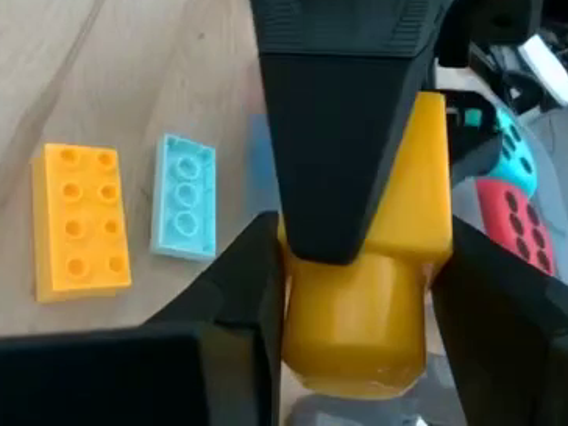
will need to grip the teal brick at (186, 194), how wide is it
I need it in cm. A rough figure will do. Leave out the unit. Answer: 3
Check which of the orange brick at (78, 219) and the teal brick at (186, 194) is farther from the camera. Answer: teal brick
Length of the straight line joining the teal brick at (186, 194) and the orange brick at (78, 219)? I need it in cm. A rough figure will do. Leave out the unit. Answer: 6
